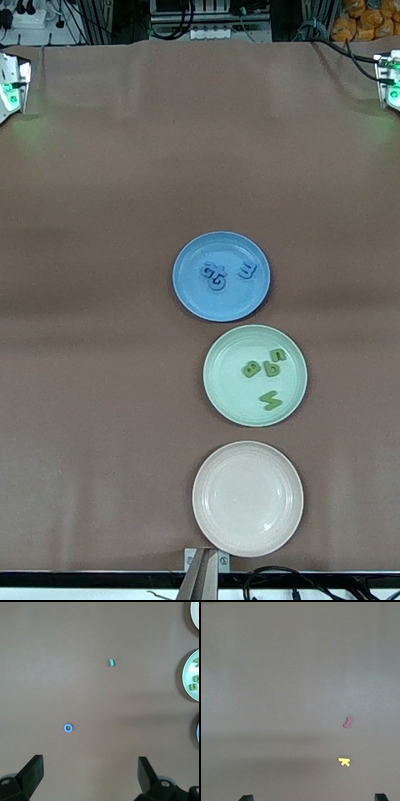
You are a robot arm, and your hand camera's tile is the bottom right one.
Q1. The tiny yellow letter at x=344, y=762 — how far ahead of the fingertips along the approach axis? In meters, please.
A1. 0.432 m forward.

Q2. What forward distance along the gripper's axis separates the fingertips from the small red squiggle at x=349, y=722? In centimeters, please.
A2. Close to 44.3 cm.

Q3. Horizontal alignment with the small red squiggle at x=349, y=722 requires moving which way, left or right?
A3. Right!

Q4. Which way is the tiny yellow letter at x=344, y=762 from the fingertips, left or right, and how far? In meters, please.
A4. Should be 0.061 m right.

